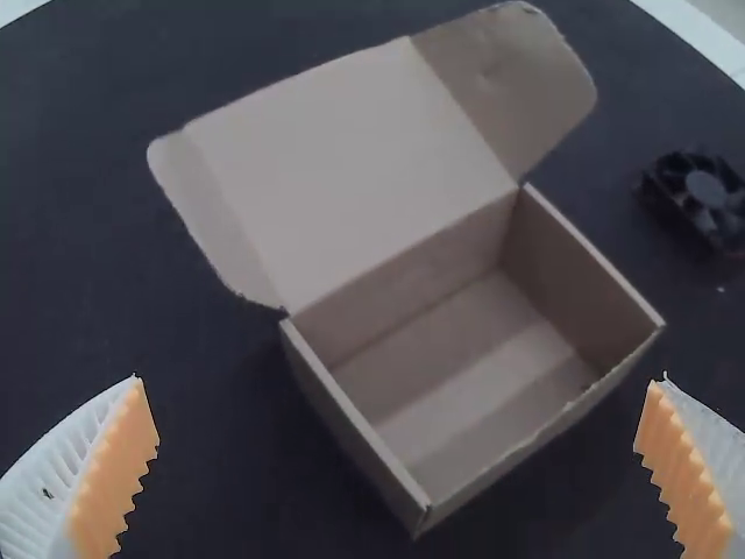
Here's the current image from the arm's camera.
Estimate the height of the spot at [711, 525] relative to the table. 27.9 centimeters
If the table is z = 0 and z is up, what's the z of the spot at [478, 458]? 0.0 centimeters
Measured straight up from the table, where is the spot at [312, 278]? 9.3 centimeters
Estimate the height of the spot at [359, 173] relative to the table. 10.7 centimeters
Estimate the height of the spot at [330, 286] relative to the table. 9.0 centimeters
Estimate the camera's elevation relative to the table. 37.6 centimeters
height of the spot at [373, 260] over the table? 8.9 centimeters
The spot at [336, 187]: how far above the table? 10.6 centimeters
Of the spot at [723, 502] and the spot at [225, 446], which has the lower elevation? The spot at [225, 446]
